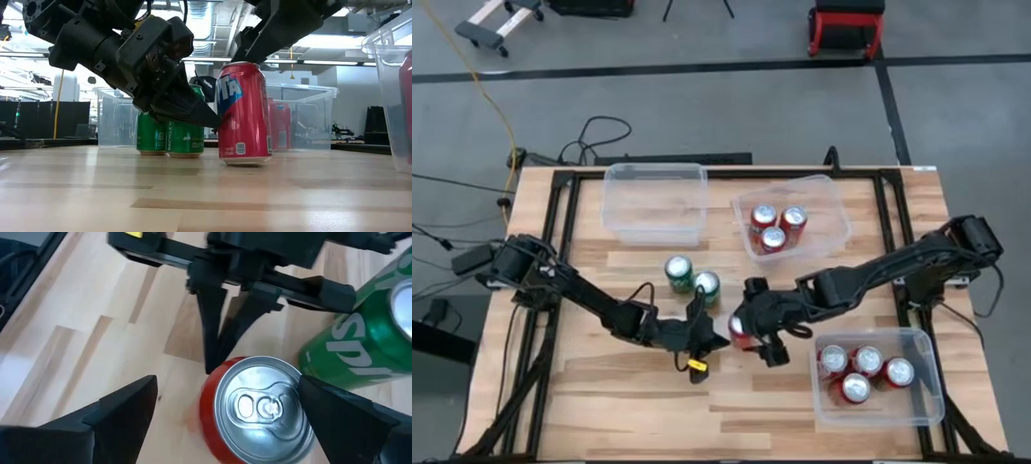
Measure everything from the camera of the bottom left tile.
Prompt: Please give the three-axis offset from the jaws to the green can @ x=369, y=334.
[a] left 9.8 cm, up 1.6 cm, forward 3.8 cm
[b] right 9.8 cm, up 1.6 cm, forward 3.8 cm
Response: [b] right 9.8 cm, up 1.6 cm, forward 3.8 cm

